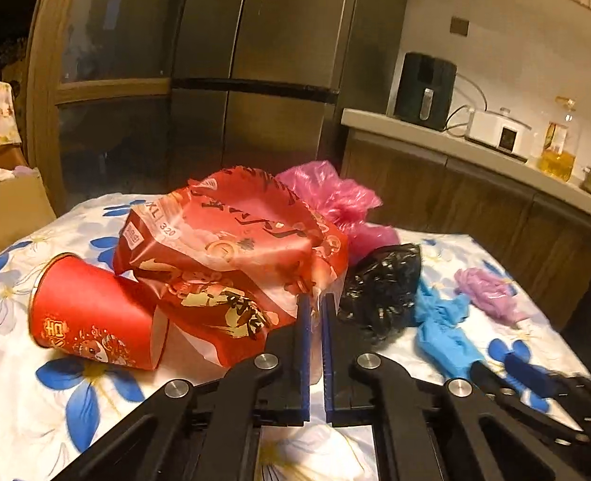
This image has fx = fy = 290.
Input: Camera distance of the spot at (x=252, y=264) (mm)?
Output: About 130 mm
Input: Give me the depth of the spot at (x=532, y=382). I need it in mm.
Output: About 142 mm
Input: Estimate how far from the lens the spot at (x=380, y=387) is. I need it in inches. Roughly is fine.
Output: About 3 in
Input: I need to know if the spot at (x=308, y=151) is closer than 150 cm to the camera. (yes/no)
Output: Yes
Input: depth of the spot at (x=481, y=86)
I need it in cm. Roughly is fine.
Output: About 99 cm
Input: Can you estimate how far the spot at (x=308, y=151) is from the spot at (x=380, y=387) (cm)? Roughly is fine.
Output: About 80 cm
